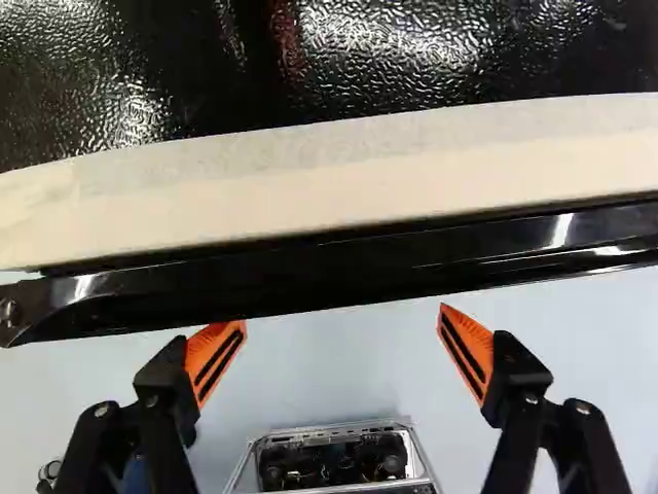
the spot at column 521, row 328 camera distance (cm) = 90.7
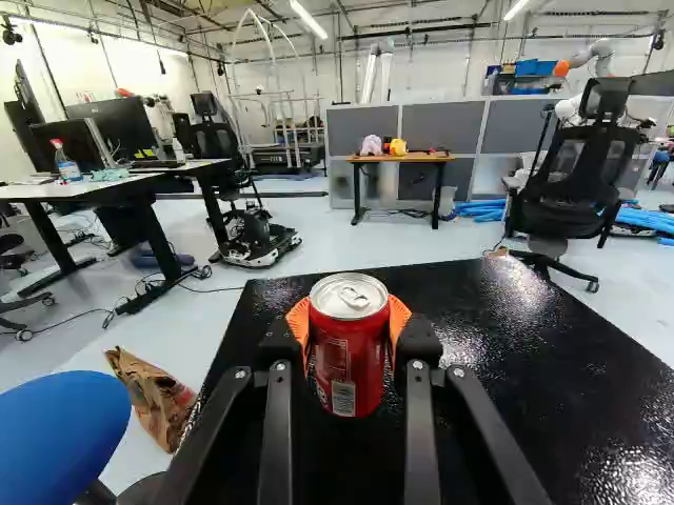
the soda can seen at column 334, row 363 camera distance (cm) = 17.6
